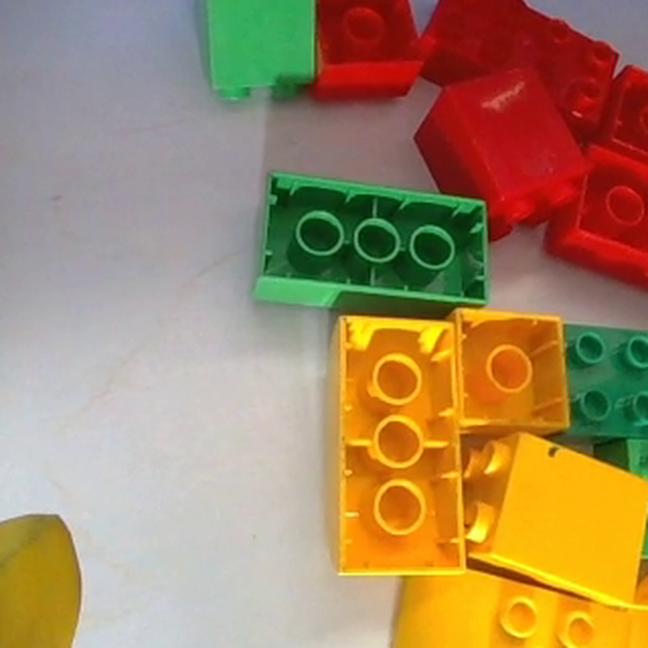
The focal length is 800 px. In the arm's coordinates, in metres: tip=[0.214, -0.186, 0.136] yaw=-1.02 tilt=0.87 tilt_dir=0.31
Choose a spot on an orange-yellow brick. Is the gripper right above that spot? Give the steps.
Orange-yellow brick: pixel (395, 460)
Where the gripper would land: (247, 572)
Error right in the image ≈ 0.033 m
Error up in the image ≈ 0.025 m
Image right, in the arm's axes = (cos(yaw), sin(yaw)) = (cos(-1.02), sin(-1.02)) = (0.523, -0.852)
Image up, in the arm's axes = (-sin(yaw), cos(yaw)) = (0.852, 0.523)
Move = error right × image right + error up × image up = 0.033 × (0.523, -0.852) + 0.025 × (0.852, 0.523) = (0.039, -0.015) m
Goal = tip + move = (0.214, -0.186) + (0.039, -0.015) = (0.253, -0.201) m
Length of the move = √(0.039² + (-0.015)²) = 0.042 m
Lined up (within 0.02 m)? 0.042 ≥ 0.02, so no
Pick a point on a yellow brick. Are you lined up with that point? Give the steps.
Yellow brick: pixel (487, 644)
Where the gripper would land: (247, 572)
Error right in the image ≈ 0.057 m
Error up in the image ≈ -0.018 m
Image right, in the arm's axes = (cos(yaw), sin(yaw)) = (cos(-1.02), sin(-1.02)) = (0.523, -0.852)
Image up, in the arm's axes = (-sin(yaw), cos(yaw)) = (0.852, 0.523)
Move = error right × image right + error up × image up = 0.057 × (0.523, -0.852) + (-0.018) × (0.852, 0.523) = (0.014, -0.058) m
Goal = tip + move = (0.214, -0.186) + (0.014, -0.058) = (0.228, -0.244) m
Length of the move = √(0.014² + (-0.058)²) = 0.060 m
Lined up (within 0.02 m)? 0.060 ≥ 0.02, so no
